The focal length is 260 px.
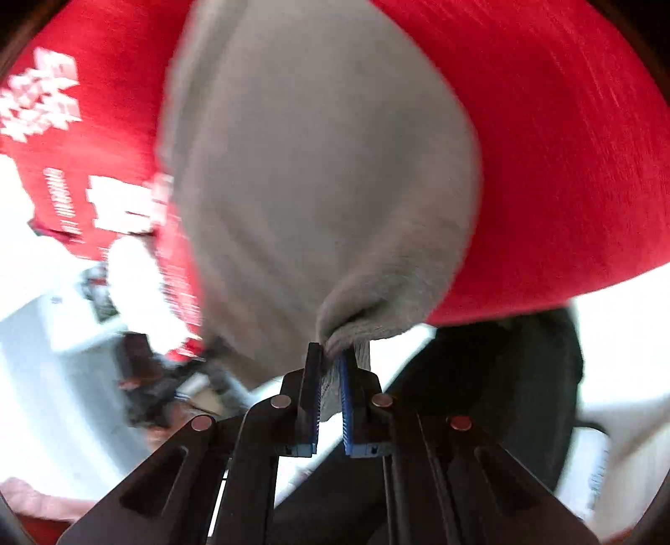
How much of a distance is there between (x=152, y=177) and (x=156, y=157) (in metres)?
0.083

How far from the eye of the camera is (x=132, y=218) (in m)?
0.705

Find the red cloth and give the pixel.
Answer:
(565, 147)

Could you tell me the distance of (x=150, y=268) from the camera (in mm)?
850

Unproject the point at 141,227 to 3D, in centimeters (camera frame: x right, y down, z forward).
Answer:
(-72.1, -22.1, 77.8)

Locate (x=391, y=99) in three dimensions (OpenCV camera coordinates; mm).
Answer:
(33, -98, 107)

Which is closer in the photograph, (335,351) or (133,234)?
(335,351)

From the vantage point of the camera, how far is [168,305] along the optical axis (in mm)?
927

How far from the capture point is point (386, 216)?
0.444 feet

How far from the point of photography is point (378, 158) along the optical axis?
0.416 feet

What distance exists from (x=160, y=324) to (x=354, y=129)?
3.841ft

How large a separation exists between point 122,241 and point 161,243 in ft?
0.830

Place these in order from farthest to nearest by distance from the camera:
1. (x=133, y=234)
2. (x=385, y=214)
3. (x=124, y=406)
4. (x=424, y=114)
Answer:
(x=133, y=234) → (x=124, y=406) → (x=385, y=214) → (x=424, y=114)

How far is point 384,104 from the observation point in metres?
0.111

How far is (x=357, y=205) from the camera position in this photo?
14.6 centimetres

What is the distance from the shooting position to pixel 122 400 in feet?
0.696

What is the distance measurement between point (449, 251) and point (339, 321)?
65mm

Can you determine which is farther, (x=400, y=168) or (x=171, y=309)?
(x=171, y=309)
